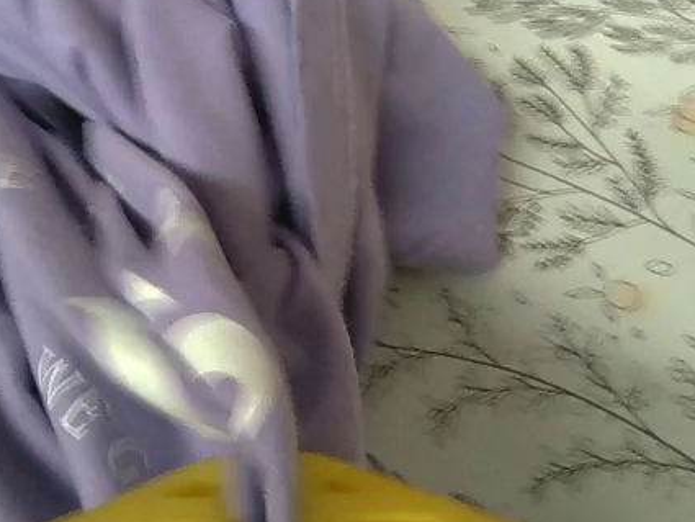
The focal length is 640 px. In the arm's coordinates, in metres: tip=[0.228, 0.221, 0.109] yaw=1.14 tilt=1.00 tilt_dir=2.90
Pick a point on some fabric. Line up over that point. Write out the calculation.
Fabric: at (133, 133)
Going straight down, the gripper lands at: (264, 483)
Offset right in the image ≈ -0.024 m
Offset up in the image ≈ 0.067 m
Image right, in the arm's axes = (cos(yaw), sin(yaw)) = (cos(1.14), sin(1.14)) = (0.418, 0.909)
Image up, in the arm's axes = (-sin(yaw), cos(yaw)) = (-0.909, 0.418)
Move = offset right × image right + offset up × image up = -0.024 × (0.418, 0.909) + 0.067 × (-0.909, 0.418) = (-0.071, 0.006) m
Goal = tip + move = (0.228, 0.221) + (-0.071, 0.006) = (0.157, 0.227) m
Distance to move = √((-0.071)² + 0.006²) = 0.071 m
Lined up before the move (within 0.02 m)? 0.071 ≥ 0.02, so no
